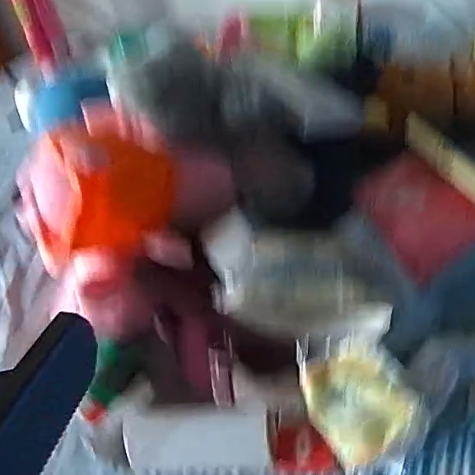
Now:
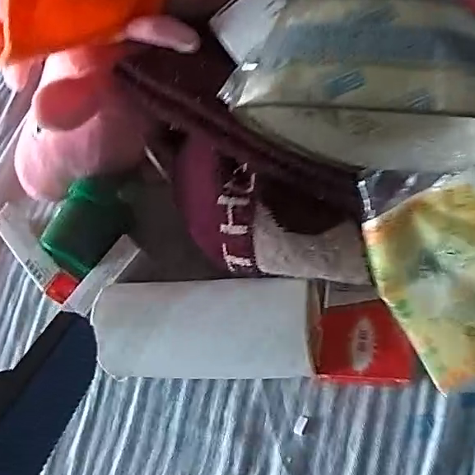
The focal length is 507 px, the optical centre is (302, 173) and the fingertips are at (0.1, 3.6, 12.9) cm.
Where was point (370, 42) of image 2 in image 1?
[300, 270]
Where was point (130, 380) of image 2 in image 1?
[146, 472]
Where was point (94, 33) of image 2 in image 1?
[122, 244]
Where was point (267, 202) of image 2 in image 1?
[239, 355]
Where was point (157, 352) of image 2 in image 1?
[167, 454]
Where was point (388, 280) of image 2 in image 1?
[314, 404]
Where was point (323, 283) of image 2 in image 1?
[276, 407]
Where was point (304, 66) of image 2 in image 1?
[261, 283]
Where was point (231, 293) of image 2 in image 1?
[217, 415]
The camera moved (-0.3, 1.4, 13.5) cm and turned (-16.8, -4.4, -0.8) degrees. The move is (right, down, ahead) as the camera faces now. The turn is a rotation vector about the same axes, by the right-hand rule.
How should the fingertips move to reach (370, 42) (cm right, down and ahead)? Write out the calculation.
Match in image 1: (300, 270)
Lens distortion: small
Without the rotation = (300, 270) rotated by (16.8, 4.4, 0.8) degrees = (339, 120)
Shift in y = 120 - 42 = 78 px
Pixels from centre = 120 - 173 = -53 px
Depth = (focal length × move down - pixels from centre × move ahead) / shift = (507 × 1.4 - (-53) × 13.5) / 78 = (709.8 - (-715.5)) / 78 = 1425.3 / 78 = 18.3 cm
Right of the camera ≈ 2.5 cm
Down from the camera ≈ -4.9 cm
From the fingertips = (right, down, depth) - fingertips = (2.5, -4.9, 18.3) - (0.1, 3.6, 12.9) = (2.4, -8.5, 5.4) cm
Between the fingers? no
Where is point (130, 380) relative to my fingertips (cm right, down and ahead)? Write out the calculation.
Match in image 1: (146, 472)
Lens distortion: too large to triangulate
Estimated depth ≈ 23.4 cm
Right of the camera ≈ -8.8 cm
Down from the camera ≈ 10.6 cm
From the fingertips = (right, down, depth) - fingertips = (-8.8, 10.6, 23.4) - (0.1, 3.6, 12.9) = (-8.9, 7.0, 10.5) cm
Between the fingers? no
